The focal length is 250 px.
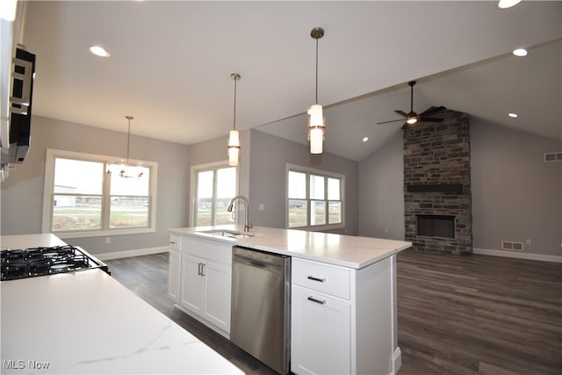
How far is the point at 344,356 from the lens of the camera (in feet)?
4.77

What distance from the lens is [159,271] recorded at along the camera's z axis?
165 inches

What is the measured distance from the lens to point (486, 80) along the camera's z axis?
380 cm

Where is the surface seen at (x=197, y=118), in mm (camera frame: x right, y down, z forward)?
(-1469, -1200, 4430)

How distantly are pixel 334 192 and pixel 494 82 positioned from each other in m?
4.16

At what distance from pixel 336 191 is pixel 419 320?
480 centimetres

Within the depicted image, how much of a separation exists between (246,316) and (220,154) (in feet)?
13.1

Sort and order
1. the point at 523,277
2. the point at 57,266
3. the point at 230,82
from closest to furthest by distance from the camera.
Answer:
the point at 57,266, the point at 230,82, the point at 523,277

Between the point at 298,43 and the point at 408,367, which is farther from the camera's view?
the point at 298,43

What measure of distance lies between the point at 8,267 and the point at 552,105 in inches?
240

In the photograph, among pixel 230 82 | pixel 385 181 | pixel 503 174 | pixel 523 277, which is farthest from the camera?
pixel 385 181

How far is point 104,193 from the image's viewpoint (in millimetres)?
5062

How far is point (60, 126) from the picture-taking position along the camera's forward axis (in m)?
4.56

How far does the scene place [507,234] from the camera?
566cm

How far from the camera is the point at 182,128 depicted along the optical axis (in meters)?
4.99

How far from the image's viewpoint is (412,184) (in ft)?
22.0

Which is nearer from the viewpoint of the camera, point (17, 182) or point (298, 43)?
point (298, 43)

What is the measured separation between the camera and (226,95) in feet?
11.4

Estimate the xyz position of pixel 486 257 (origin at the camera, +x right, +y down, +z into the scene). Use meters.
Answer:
(4.47, 1.52, 5.48)

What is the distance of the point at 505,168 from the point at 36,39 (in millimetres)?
8129

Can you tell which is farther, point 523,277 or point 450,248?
point 450,248

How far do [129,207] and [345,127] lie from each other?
16.7ft

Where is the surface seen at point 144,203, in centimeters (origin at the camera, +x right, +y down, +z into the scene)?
(-303, 35, 561)
